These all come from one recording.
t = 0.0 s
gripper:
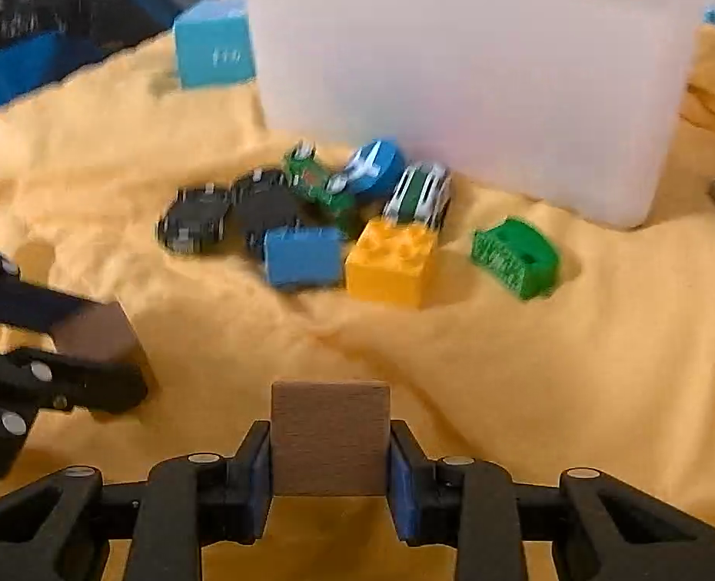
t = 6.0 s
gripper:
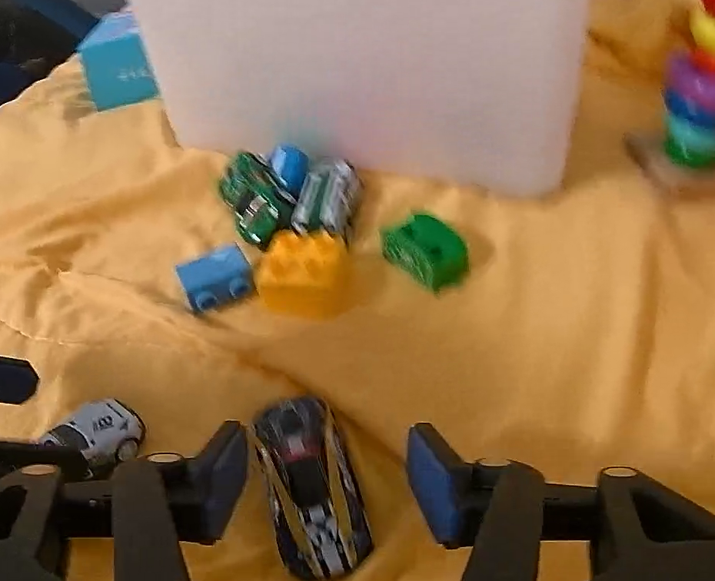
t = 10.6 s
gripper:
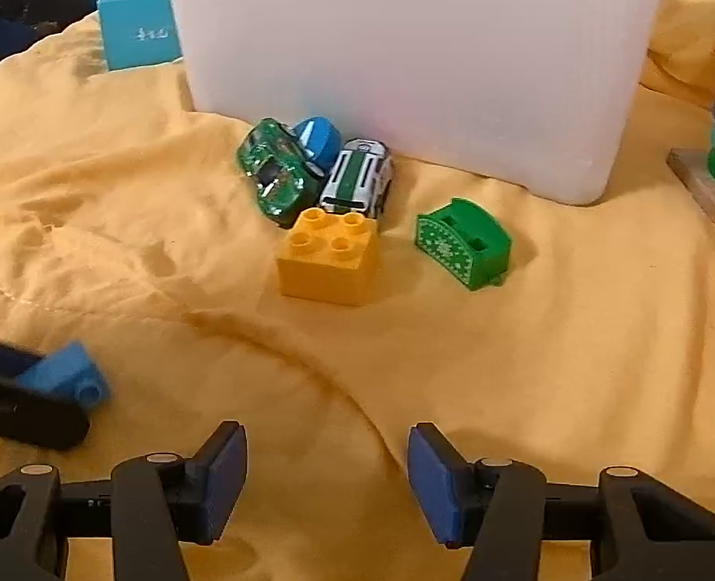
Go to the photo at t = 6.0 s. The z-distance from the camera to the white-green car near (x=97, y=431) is 20 centimeters.
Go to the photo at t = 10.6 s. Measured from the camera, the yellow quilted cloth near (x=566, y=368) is 19 centimeters away.
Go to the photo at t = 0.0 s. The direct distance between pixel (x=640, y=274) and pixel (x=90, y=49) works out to 86 centimeters.
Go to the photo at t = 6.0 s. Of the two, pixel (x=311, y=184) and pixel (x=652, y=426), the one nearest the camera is pixel (x=652, y=426).
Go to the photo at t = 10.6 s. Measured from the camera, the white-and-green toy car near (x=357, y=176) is 25 centimeters away.
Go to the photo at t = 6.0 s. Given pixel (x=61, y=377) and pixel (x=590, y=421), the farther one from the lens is pixel (x=61, y=377).
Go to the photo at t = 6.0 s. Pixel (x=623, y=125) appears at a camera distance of 34 centimeters.
